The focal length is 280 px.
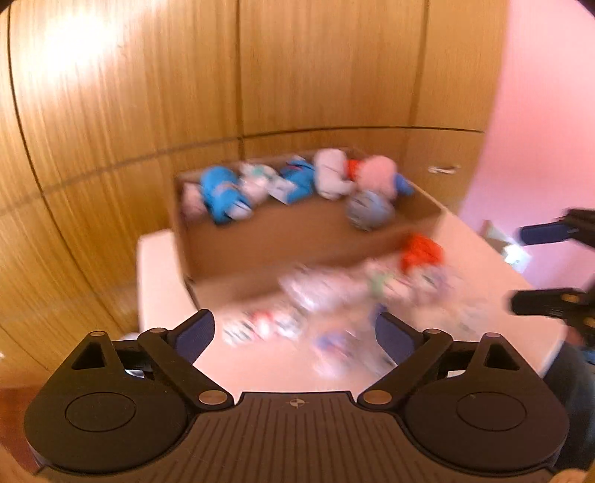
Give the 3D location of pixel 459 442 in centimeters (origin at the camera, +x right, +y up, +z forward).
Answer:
(3.5, -4.1, 4.0)

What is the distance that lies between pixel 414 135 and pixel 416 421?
0.555 m

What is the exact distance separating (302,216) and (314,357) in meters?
0.201

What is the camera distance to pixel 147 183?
36.7 cm

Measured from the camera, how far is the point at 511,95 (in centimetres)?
45.8

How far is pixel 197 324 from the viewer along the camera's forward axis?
0.342ft

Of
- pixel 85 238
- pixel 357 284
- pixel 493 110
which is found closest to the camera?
pixel 357 284

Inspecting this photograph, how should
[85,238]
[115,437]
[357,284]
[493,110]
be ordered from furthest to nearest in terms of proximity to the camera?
1. [493,110]
2. [85,238]
3. [357,284]
4. [115,437]

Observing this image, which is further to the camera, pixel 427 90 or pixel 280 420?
pixel 427 90

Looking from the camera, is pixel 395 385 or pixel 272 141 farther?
pixel 272 141

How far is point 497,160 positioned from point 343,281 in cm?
65.3

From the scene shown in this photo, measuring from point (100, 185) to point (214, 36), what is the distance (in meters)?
0.265

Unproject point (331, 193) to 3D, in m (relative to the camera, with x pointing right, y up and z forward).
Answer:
(0.049, 0.079, 0.384)

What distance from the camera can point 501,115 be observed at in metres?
0.510

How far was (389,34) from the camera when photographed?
13.04 inches

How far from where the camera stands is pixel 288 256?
31.5 centimetres

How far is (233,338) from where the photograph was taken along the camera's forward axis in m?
0.221

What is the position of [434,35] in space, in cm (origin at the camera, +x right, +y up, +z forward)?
(25.2, 39.1, 34.5)

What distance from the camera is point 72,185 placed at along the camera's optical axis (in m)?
0.301

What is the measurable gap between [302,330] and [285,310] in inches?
0.91

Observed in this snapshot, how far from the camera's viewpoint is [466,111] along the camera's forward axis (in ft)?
1.597

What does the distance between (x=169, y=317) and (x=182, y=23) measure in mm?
357

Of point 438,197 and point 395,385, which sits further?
point 438,197
